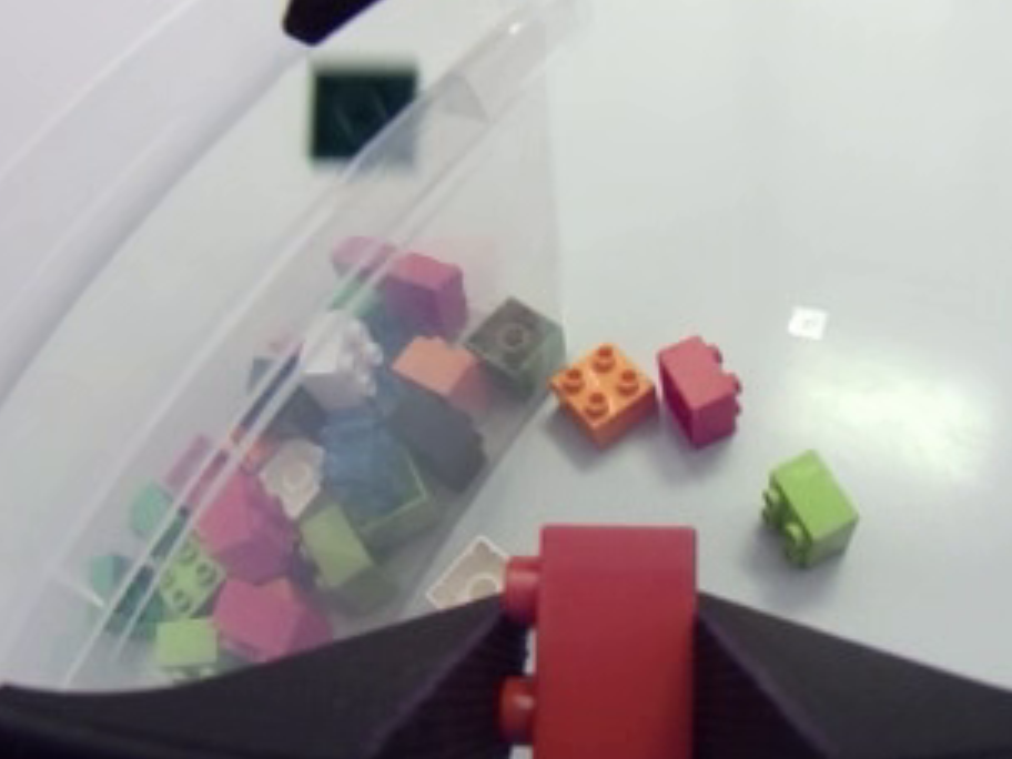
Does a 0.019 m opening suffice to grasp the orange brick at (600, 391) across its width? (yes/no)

No.

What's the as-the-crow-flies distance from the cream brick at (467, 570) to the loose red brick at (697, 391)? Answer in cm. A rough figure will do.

11

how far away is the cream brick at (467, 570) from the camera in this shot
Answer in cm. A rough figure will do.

27

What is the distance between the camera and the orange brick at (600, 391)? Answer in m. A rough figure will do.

0.30

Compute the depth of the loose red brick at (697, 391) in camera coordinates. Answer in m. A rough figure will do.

0.28

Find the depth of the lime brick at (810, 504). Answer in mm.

253

